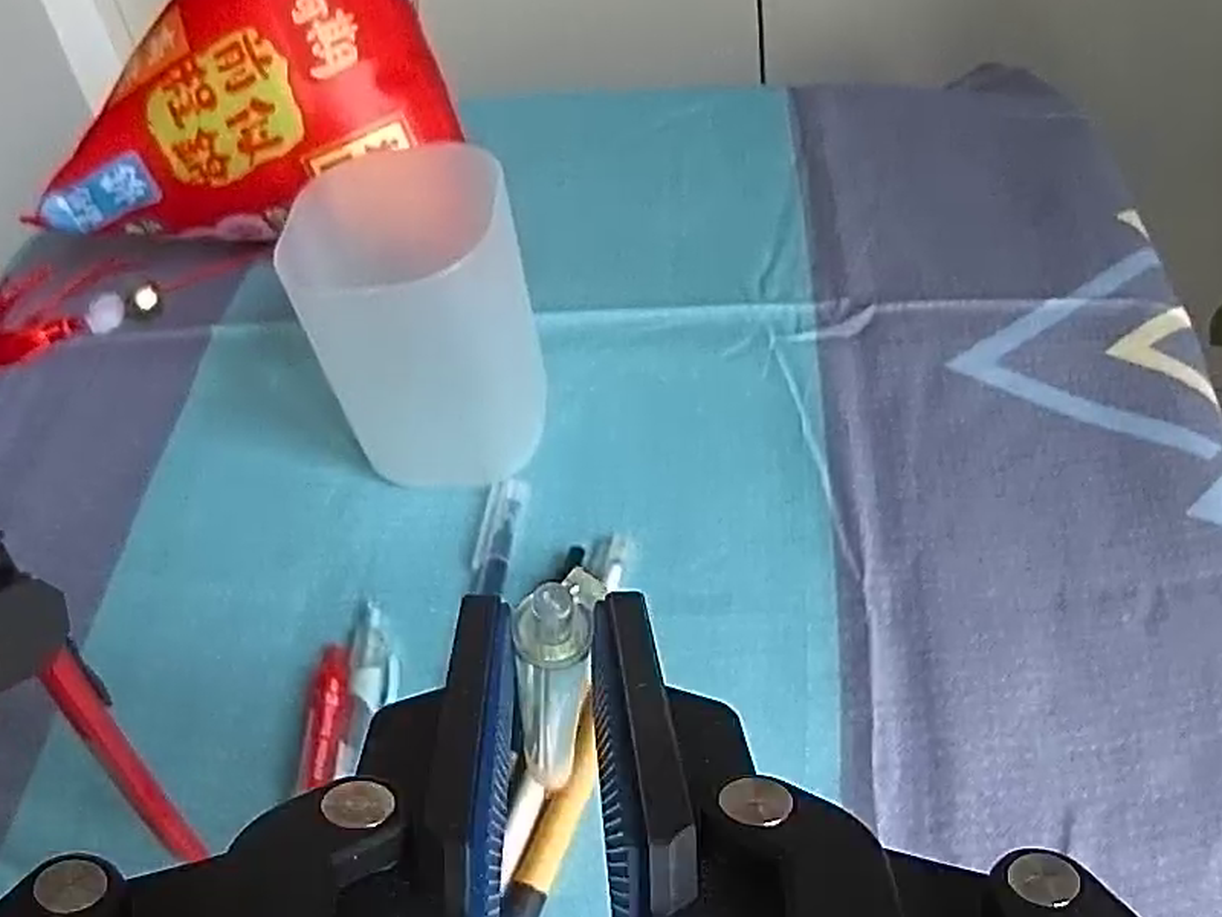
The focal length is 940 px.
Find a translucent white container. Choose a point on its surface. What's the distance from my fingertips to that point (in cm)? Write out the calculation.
Where the fingertips would meet: pixel (555, 635), depth: about 12.9 cm
Translucent white container: pixel (459, 349), depth: about 27.3 cm
Ahead = object depth - fingertip depth = 27.3 - 12.9 = 14.4 cm
Right of the fingertips: about -2.7 cm
Down from the fingertips: about -4.4 cm
Distance = sqrt(ahead^2 + right^2 + down^2) = sqrt(14.4^2 + (-2.7)^2 + (-4.4)^2) = 15.3 cm
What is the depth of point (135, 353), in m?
0.394
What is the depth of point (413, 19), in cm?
38.8
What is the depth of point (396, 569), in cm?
29.9
